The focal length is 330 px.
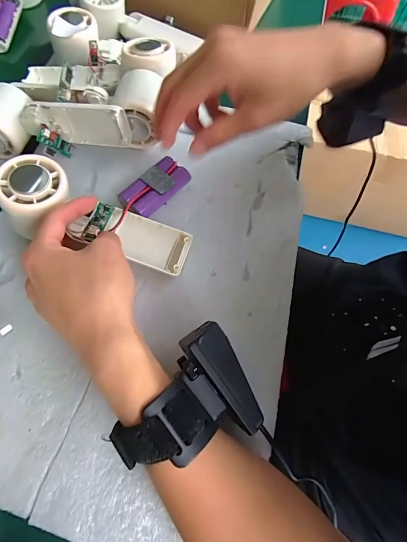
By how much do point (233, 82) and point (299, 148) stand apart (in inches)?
6.50

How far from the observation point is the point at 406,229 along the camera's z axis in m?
1.168

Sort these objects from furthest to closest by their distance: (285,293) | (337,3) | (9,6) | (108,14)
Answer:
(337,3)
(9,6)
(108,14)
(285,293)

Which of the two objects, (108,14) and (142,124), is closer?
(142,124)

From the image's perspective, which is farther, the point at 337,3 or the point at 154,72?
the point at 337,3

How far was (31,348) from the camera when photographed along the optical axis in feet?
0.808

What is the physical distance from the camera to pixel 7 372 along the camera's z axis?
23.9cm

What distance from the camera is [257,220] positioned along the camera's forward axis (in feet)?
1.021

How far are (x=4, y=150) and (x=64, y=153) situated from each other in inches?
2.47

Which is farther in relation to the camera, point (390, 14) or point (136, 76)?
point (390, 14)

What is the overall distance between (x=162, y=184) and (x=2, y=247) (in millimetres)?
156

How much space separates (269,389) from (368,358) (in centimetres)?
16.6

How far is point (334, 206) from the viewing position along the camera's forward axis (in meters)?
1.119

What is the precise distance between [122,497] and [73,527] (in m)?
0.034

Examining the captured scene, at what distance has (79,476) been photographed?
21.7 centimetres

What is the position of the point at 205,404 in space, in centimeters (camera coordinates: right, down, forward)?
(0.0, 8.1, 20.7)

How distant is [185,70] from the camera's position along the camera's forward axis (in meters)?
0.218

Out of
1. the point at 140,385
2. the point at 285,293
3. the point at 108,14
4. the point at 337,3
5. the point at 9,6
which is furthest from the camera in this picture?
the point at 337,3

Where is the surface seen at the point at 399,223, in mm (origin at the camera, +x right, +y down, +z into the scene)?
(639, -163, 1144)

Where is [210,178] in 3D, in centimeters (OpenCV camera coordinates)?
(0.5, -9.4, 32.6)

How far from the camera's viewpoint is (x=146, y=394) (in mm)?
179

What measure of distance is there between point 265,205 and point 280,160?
0.064 metres

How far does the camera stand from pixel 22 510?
210 mm
